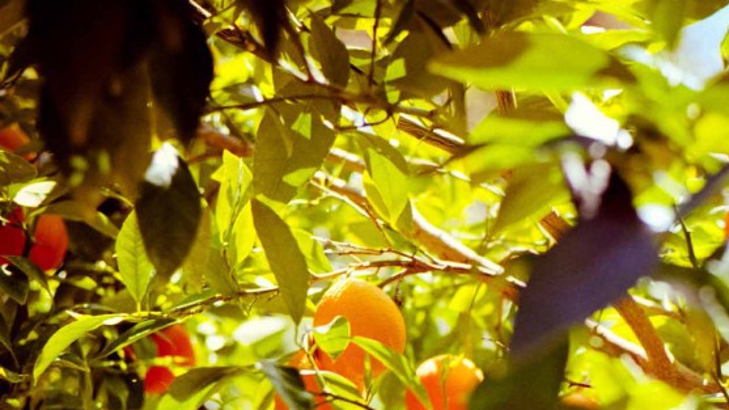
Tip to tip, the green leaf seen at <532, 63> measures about three inches.
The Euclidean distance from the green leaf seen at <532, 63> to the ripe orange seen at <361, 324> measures sixteen inches.
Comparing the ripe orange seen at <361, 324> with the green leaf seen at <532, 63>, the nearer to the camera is the green leaf.
